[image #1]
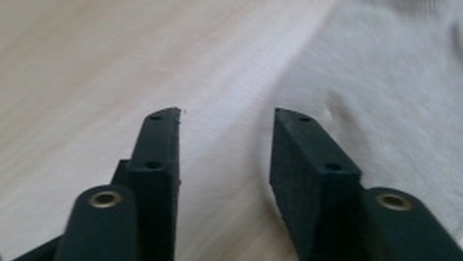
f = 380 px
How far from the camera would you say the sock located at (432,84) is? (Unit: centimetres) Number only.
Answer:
15.9
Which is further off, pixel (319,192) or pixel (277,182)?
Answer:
pixel (277,182)
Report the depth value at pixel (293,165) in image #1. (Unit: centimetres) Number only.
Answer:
9.2
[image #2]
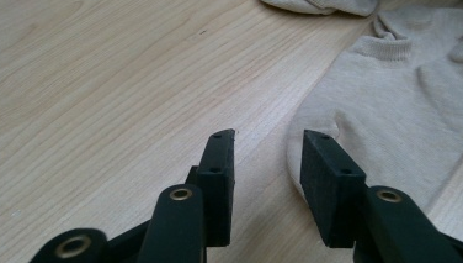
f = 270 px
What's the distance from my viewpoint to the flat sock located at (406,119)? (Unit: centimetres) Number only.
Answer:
14.6
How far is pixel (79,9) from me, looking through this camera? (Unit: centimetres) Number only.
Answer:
23.7
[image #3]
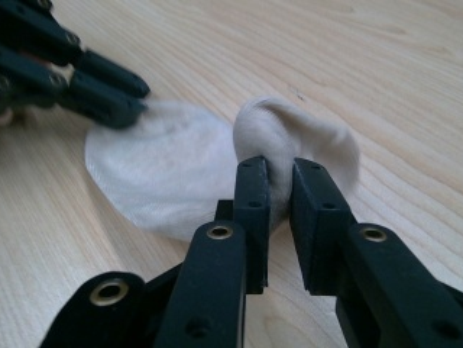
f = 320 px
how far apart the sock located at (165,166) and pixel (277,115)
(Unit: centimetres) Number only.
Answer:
8.1
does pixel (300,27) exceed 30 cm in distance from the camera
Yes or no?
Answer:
no
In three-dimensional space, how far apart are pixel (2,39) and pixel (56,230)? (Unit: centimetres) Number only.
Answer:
10.5
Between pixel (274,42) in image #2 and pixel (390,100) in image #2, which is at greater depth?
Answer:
pixel (274,42) in image #2
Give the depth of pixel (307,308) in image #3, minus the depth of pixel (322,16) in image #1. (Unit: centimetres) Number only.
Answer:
-5.2
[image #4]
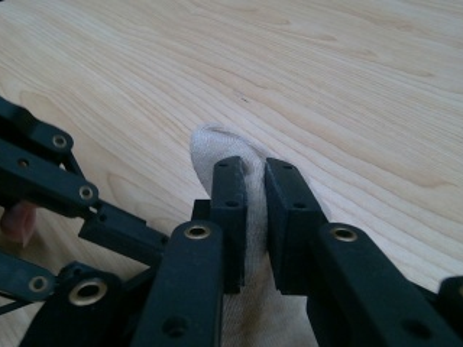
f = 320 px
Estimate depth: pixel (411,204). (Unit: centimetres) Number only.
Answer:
16.9
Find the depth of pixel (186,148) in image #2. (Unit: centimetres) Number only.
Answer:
15.6
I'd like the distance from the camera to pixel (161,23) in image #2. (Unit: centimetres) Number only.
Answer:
21.5
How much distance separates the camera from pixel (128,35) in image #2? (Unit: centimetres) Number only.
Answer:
21.3
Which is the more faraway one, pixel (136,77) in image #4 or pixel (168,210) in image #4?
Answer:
pixel (136,77) in image #4
